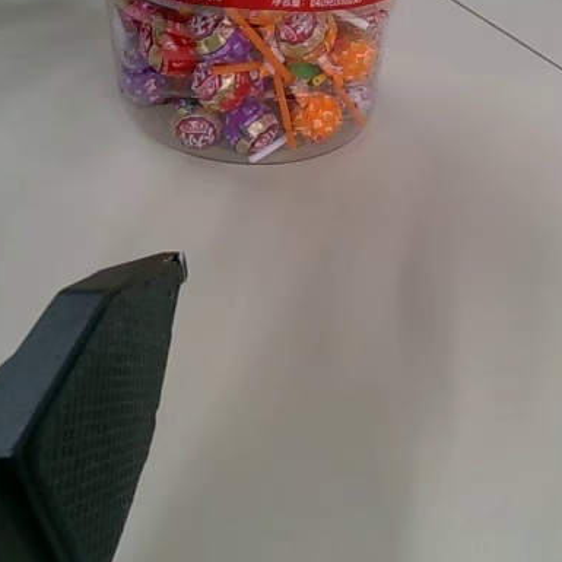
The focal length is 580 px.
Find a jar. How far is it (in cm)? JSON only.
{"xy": [251, 19], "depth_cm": 21.4}
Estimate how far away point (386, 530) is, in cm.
15.4
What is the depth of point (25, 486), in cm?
5.6
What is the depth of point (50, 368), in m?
0.062
